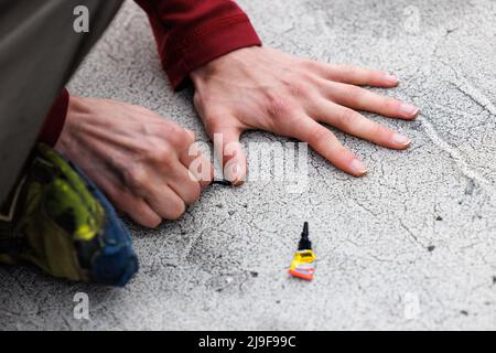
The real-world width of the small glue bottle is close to 1.8 cm.
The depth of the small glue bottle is 84.8 cm.
